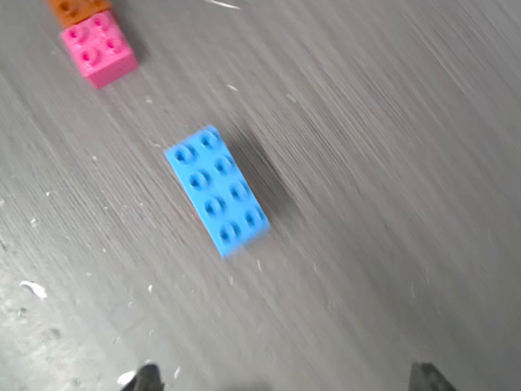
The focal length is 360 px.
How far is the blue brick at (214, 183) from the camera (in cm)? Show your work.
Physical size ≈ 6.4 cm
Edges: (188, 137), (247, 242)
Apparent size = √((247 - 188)² + (242 - 137)²) = 120 px
Depth = focal length · physical size / apparent size = 360 · 6.4 / 120 = 19.2 cm
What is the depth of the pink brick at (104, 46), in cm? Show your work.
Physical size ≈ 3.2 cm
Edges: (76, 62), (123, 36)
Apparent size = √((123 - 76)² + (62 - 36)²) = 54 px
Depth = focal length · physical size / apparent size = 360 · 3.2 / 54 = 21.3 cm
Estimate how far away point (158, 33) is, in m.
0.256
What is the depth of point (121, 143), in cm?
23.9
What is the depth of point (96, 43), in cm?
22.7
